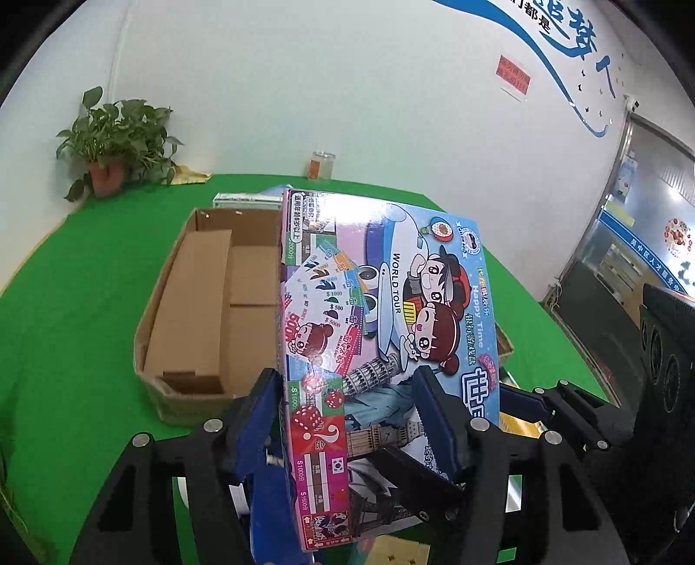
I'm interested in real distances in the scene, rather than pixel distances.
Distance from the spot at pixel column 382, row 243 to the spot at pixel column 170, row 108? The spot at pixel column 382, row 243 lies at a distance from the spot at pixel column 170, row 108 of about 93 cm.
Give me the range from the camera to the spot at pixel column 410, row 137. Along the camera's viewing axis, the spot at pixel column 410, row 137 is 88 cm out.
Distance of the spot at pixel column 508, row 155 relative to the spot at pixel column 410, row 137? The straight-line distance between the spot at pixel column 410, row 137 and the spot at pixel column 508, row 155 is 63 cm.
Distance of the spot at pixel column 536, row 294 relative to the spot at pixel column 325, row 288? In the real scene, the spot at pixel column 325, row 288 and the spot at pixel column 536, row 294 are separated by 274 cm, point to point.
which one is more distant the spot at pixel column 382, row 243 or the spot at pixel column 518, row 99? Of the two, the spot at pixel column 382, row 243 and the spot at pixel column 518, row 99, the farther is the spot at pixel column 518, row 99.
